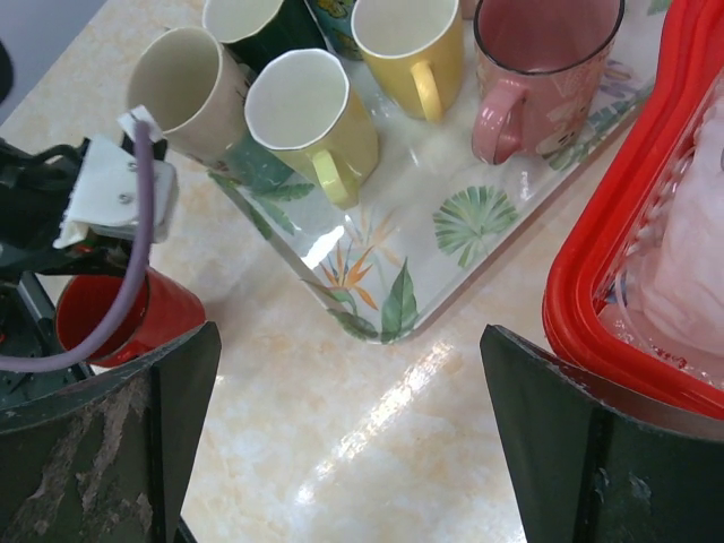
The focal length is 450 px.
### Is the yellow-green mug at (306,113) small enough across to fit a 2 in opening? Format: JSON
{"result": false}

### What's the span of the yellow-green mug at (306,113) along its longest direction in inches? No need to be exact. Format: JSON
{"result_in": 5}

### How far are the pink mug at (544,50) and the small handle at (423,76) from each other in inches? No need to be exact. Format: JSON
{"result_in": 4}

